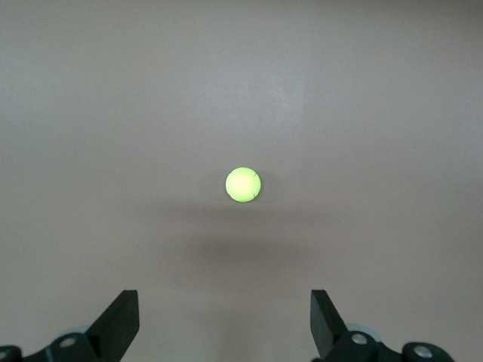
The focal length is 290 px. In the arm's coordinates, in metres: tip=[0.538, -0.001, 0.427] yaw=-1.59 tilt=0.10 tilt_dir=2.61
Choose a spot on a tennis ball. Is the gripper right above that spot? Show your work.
Tennis ball: at (244, 184)
Where the gripper would land: (248, 182)
Gap right in the image ~ -0.007 m
Gap up in the image ~ -0.003 m
Image right, in the arm's axes = (cos(yaw), sin(yaw)) = (cos(-1.59), sin(-1.59)) = (-0.019, -1.000)
Image up, in the arm's axes = (-sin(yaw), cos(yaw)) = (1.000, -0.019)
Move = gap right * image right + gap up * image up = -0.007 * (-0.019, -1.000) + (-0.003) * (1.000, -0.019) = (-0.003, 0.007) m
New position = tip + move = (0.538, -0.001) + (-0.003, 0.007) = (0.535, 0.006) m
Length of the move = sqrt((-0.003)**2 + 0.007**2) = 0.008 m
Lined up (within 0.02 m)? 0.008 < 0.02, so yes
